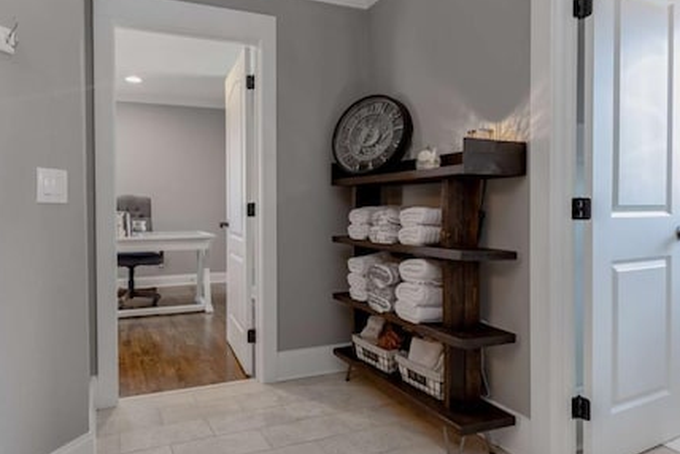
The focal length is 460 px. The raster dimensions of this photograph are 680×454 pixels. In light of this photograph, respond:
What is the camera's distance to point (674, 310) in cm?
214

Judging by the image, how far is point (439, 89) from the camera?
93.9 inches

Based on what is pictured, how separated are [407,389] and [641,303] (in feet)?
3.34

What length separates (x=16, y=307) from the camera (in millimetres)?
1382

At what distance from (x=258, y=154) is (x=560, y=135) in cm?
156

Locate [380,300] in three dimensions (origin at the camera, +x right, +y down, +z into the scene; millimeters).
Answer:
(193, 375, 2392)

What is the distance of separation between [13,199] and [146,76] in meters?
3.61

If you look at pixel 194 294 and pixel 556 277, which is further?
pixel 194 294

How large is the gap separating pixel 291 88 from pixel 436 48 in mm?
843

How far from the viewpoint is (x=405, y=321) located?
85.1 inches

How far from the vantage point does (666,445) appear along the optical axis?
2.14m

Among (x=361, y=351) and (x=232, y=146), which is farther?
(x=232, y=146)

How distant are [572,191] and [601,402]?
0.81m

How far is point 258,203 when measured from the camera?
106 inches

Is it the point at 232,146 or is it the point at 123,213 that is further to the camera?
the point at 123,213

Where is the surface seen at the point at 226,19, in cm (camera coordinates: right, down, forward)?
(-65, -117, 248)

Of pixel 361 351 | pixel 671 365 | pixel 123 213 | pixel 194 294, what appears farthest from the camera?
pixel 194 294

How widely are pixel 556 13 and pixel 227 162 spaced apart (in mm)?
2375

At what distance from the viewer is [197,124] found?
5772 mm

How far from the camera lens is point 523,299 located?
195 centimetres

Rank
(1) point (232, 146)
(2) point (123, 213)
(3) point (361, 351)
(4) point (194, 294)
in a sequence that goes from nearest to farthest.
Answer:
(3) point (361, 351) → (1) point (232, 146) → (2) point (123, 213) → (4) point (194, 294)

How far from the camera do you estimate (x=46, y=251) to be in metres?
1.49

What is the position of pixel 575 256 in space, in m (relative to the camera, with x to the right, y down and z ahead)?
(0.88, 0.11, 1.87)
